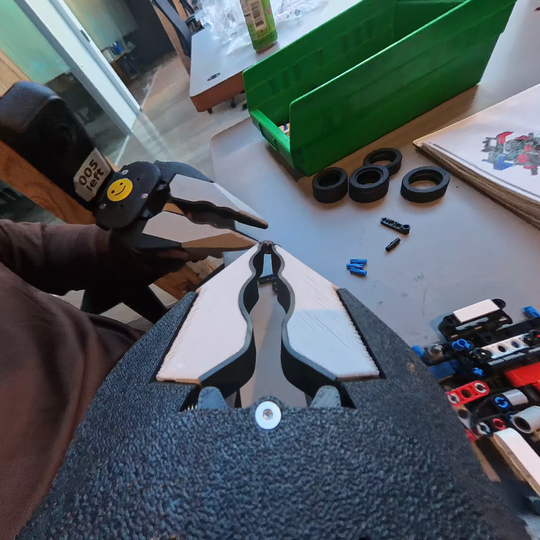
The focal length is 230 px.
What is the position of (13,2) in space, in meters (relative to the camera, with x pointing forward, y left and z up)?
(2.545, 2.880, 3.003)

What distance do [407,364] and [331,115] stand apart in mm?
297

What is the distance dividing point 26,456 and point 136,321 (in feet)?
1.60

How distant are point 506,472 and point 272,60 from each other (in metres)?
0.54

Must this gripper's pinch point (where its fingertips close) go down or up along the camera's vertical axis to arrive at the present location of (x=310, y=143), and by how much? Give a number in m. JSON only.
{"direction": "up", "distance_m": 0.147}

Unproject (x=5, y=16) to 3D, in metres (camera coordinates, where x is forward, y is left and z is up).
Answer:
(2.430, 2.834, 2.722)

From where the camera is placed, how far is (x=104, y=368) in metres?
0.23

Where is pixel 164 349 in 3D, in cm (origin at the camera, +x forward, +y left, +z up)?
(7.1, 3.3, -2.5)

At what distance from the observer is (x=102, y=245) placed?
1.017 feet

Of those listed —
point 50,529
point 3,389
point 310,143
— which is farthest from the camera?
point 310,143

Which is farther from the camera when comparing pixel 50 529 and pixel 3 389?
pixel 3 389

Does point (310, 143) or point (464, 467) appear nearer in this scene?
point (464, 467)

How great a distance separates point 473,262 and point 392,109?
0.740 ft

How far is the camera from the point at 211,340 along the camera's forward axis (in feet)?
0.24

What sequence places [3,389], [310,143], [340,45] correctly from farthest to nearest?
[340,45] > [310,143] > [3,389]

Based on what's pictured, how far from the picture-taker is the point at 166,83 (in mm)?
4733

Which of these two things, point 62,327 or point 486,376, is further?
point 62,327

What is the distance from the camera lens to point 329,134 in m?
0.29

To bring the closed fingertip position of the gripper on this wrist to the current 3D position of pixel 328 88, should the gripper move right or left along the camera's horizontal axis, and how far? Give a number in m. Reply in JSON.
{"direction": "right", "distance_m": 0.064}

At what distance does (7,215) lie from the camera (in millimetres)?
3011

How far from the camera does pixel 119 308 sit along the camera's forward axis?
4.533 feet

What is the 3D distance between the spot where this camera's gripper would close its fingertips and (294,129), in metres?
0.19

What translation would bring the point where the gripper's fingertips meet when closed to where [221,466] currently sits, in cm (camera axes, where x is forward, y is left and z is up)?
(-10.9, 0.9, -5.2)

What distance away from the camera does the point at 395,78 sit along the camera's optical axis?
0.26 metres

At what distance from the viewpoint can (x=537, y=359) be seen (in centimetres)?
12.3

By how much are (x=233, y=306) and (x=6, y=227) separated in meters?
0.38

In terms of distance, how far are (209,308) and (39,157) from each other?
0.17m
